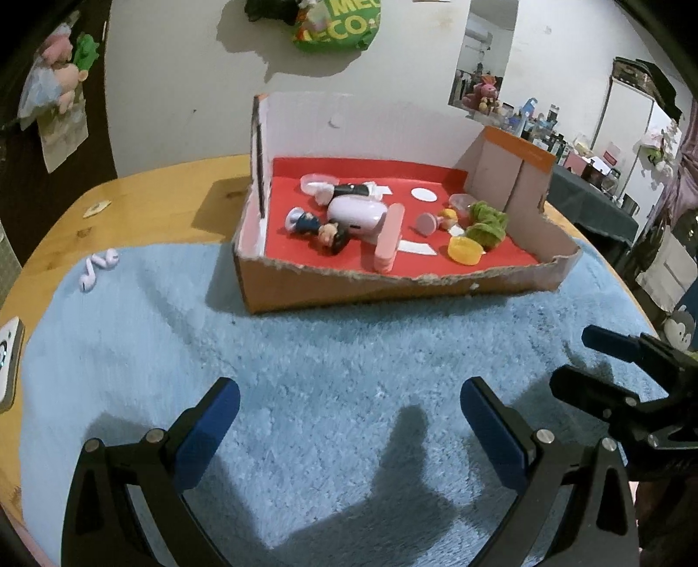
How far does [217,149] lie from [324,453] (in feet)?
4.535

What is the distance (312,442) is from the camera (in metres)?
0.113

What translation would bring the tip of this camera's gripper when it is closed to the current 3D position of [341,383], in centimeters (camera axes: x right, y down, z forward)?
(-0.4, 0.7, 0.5)

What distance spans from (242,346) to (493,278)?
0.541 ft

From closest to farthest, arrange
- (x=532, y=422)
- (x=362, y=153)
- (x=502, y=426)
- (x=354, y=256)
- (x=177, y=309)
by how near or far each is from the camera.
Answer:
(x=502, y=426) < (x=532, y=422) < (x=177, y=309) < (x=354, y=256) < (x=362, y=153)

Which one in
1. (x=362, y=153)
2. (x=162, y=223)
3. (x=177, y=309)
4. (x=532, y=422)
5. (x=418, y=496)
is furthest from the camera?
(x=362, y=153)

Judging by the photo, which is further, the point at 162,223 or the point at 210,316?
the point at 162,223

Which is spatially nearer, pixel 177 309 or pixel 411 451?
pixel 411 451

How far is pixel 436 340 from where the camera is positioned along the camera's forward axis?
0.525ft

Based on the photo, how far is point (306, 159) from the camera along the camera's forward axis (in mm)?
280

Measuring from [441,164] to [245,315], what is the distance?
1.011 ft

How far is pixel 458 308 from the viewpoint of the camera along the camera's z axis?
17.8 centimetres

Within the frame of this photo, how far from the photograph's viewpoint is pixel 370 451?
0.372 feet

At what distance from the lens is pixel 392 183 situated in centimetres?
31.0

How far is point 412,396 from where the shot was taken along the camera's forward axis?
13.5cm

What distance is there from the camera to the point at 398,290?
0.152 m

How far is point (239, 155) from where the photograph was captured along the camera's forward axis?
14.59 inches

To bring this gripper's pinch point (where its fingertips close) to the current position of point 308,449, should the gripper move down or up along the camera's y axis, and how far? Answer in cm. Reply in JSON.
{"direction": "down", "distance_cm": 3.4}

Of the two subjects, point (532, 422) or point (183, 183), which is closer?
point (532, 422)

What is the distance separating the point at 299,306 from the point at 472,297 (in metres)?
0.126

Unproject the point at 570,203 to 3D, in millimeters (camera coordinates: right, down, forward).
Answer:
(873, -394, 733)

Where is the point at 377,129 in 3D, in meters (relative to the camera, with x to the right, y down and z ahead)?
(0.033, -0.207, 0.270)

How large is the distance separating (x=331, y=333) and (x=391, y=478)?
87mm

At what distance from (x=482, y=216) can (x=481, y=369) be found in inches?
6.27

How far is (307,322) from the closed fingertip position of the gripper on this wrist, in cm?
4.4

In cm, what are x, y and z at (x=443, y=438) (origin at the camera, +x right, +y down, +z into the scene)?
(4.9, 7.1, 12.0)

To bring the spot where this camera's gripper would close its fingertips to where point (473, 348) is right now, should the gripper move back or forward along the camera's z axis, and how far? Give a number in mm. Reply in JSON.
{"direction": "forward", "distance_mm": 28}
